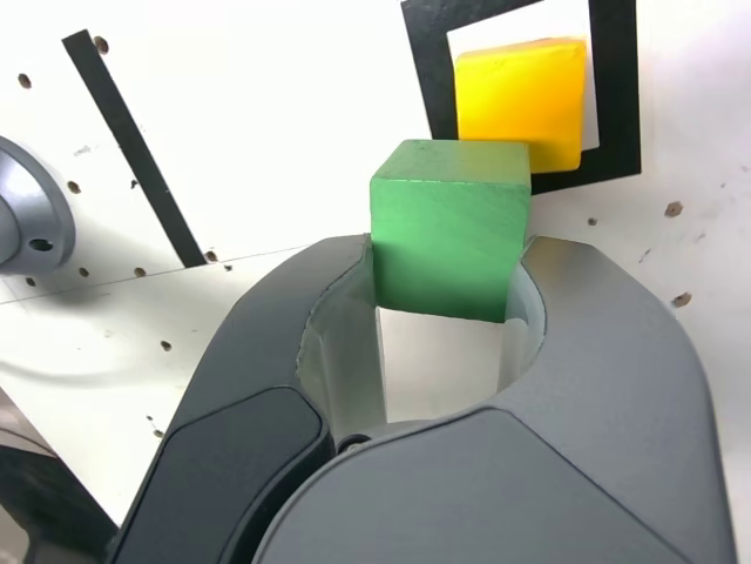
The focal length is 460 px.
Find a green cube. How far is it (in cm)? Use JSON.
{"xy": [447, 228], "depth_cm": 10.7}
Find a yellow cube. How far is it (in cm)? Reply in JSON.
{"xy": [522, 100], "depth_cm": 14.7}
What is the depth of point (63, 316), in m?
0.38
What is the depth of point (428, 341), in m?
0.31
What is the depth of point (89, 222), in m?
0.32
